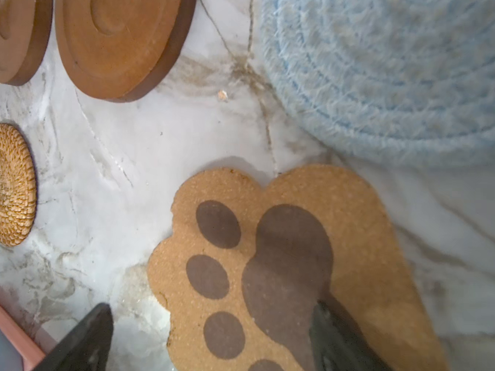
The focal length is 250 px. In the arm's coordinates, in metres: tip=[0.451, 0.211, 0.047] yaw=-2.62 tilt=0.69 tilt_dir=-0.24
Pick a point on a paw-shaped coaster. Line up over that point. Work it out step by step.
Paw-shaped coaster: pixel (303, 261)
Where the gripper would land: (236, 292)
Offset right in the picture ≈ 0.029 m
Offset up in the picture ≈ 0.019 m
Picture right, in the arm's axes = (cos(yaw), sin(yaw)) = (cos(-2.62), sin(-2.62)) = (-0.867, -0.498)
Picture up, in the arm's axes = (-sin(yaw), cos(yaw)) = (0.498, -0.867)
Move = offset right * picture right + offset up * picture up = 0.029 * (-0.867, -0.498) + 0.019 * (0.498, -0.867) = (-0.016, -0.031) m
New position = tip + move = (0.451, 0.211) + (-0.016, -0.031) = (0.435, 0.180) m
Length of the move = sqrt((-0.016)^2 + (-0.031)^2) = 0.035 m
Already lined up (within 0.02 m)? 0.035 >= 0.02, so no
